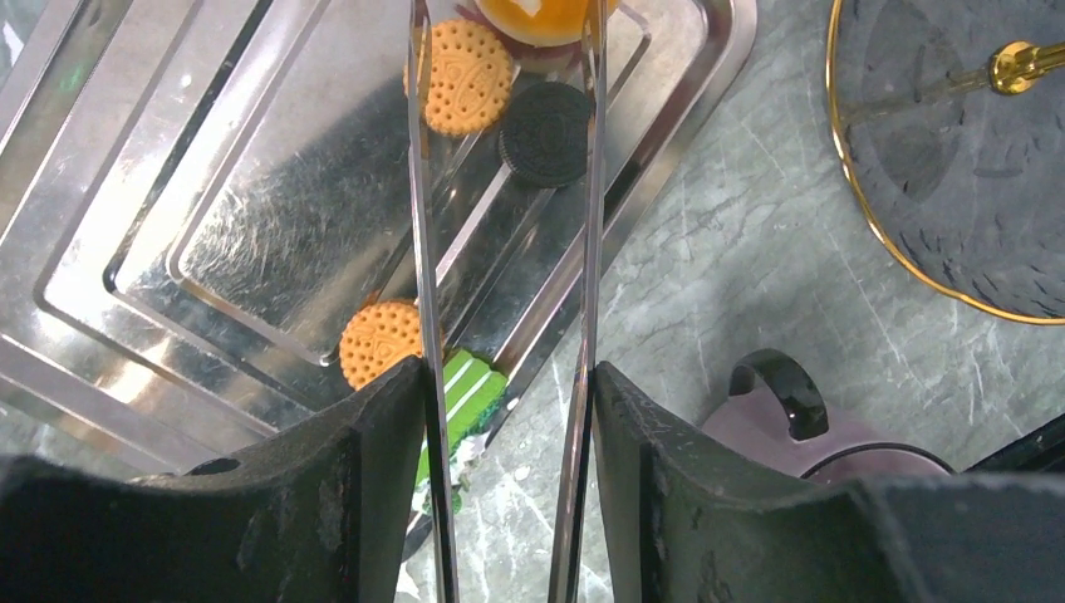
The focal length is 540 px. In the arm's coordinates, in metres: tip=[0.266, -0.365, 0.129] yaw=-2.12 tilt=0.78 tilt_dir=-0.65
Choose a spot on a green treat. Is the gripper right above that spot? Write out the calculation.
Green treat: at (479, 383)
Where the gripper would land: (496, 313)
Gap right in the image ≈ -0.008 m
Gap up in the image ≈ -0.032 m
Image right, in the arm's axes = (cos(yaw), sin(yaw)) = (cos(-2.12), sin(-2.12)) = (-0.522, -0.853)
Image up, in the arm's axes = (-sin(yaw), cos(yaw)) = (0.853, -0.522)
Move = gap right · image right + gap up · image up = -0.008 · (-0.522, -0.853) + (-0.032) · (0.853, -0.522) = (-0.023, 0.024) m
New position = tip + move = (0.266, -0.365) + (-0.023, 0.024) = (0.243, -0.341) m
Distance to move = √((-0.023)² + 0.024²) = 0.033 m
Lined up (within 0.02 m)? 0.033 ≥ 0.02, so no
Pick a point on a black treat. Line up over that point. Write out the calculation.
Black treat: at (549, 113)
Where the gripper would land: (496, 313)
Gap right in the image ≈ 0.023 m
Gap up in the image ≈ 0.093 m
Image right, in the arm's axes = (cos(yaw), sin(yaw)) = (cos(-2.12), sin(-2.12)) = (-0.522, -0.853)
Image up, in the arm's axes = (-sin(yaw), cos(yaw)) = (0.853, -0.522)
Move = gap right · image right + gap up · image up = 0.023 · (-0.522, -0.853) + 0.093 · (0.853, -0.522) = (0.067, -0.068) m
New position = tip + move = (0.266, -0.365) + (0.067, -0.068) = (0.333, -0.433) m
Distance to move = √(0.067² + (-0.068)²) = 0.095 m
Lined up before the move (within 0.02 m)? 0.095 ≥ 0.02, so no
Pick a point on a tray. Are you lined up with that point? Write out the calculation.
Tray: at (205, 195)
Where the gripper would land: (496, 313)
Gap right in the image ≈ -0.135 m
Gap up in the image ≈ 0.056 m
Image right, in the arm's axes = (cos(yaw), sin(yaw)) = (cos(-2.12), sin(-2.12)) = (-0.522, -0.853)
Image up, in the arm's axes = (-sin(yaw), cos(yaw)) = (0.853, -0.522)
Move = gap right · image right + gap up · image up = -0.135 · (-0.522, -0.853) + 0.056 · (0.853, -0.522) = (0.118, 0.086) m
New position = tip + move = (0.266, -0.365) + (0.118, 0.086) = (0.384, -0.279) m
Distance to move = √(0.118² + 0.086²) = 0.146 m
Lined up (within 0.02 m)? 0.146 ≥ 0.02, so no
